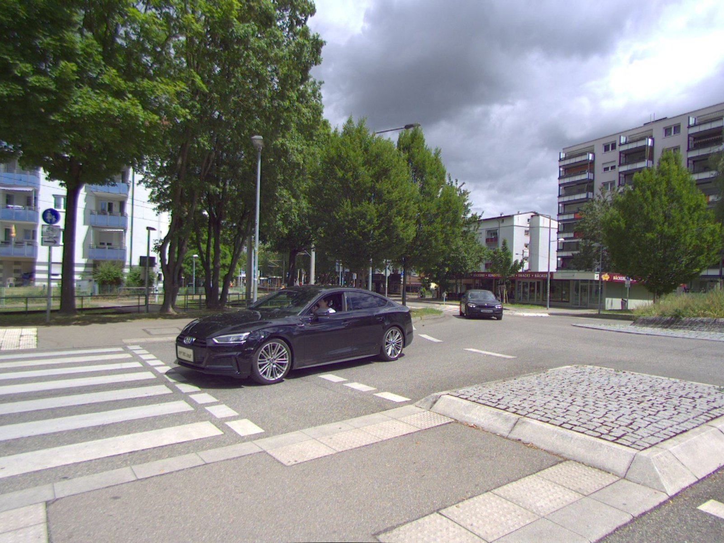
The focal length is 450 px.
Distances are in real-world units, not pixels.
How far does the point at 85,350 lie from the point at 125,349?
0.78 metres

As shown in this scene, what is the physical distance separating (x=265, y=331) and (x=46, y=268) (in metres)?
38.2

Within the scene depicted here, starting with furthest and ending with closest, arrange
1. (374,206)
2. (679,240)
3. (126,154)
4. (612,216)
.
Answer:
(612,216) > (679,240) > (374,206) > (126,154)

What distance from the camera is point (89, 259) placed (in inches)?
1457

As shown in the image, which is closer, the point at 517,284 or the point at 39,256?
the point at 39,256

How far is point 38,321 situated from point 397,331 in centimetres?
923

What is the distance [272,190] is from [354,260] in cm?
456

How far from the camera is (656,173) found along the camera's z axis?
30.0 m

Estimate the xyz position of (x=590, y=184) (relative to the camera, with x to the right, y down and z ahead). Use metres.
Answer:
(34.29, -12.55, 68.79)

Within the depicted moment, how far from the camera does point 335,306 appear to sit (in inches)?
321

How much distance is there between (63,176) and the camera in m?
13.1

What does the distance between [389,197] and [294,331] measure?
9.78m

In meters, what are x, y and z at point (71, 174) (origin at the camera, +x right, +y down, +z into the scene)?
(-9.43, -3.02, 14.07)

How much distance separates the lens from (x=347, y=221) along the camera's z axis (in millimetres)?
15663

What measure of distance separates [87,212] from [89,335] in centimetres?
3265

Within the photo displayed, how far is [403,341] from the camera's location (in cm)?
890

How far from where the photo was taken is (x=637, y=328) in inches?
513

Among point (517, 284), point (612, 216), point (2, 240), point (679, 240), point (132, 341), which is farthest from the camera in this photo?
point (517, 284)

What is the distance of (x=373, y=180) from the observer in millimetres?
15538

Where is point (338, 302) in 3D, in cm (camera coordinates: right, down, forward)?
(-45, 55, 825)

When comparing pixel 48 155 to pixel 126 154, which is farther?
pixel 48 155

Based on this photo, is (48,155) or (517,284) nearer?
(48,155)

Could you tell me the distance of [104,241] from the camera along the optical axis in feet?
126
